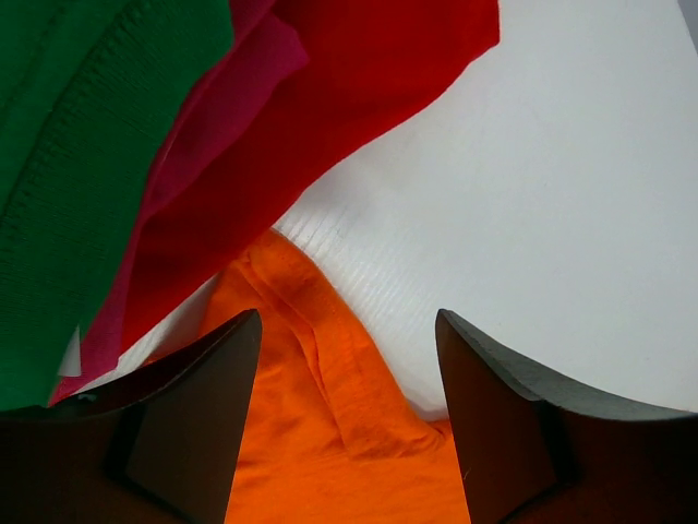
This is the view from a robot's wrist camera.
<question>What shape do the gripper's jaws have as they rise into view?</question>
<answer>They are wedge-like, with curved upper edges that rise to a point on their inner sides.</answer>
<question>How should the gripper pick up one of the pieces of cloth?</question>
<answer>Pinch a fold or edge gently.</answer>
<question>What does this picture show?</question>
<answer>Several brightly coloured pieces of fabric lie on or hang over a pale surface, seen between the two dark jaws of a gripper.</answer>
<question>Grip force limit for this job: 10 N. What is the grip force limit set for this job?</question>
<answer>10 N</answer>
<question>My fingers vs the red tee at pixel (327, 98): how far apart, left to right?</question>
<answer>left 6 millimetres</answer>
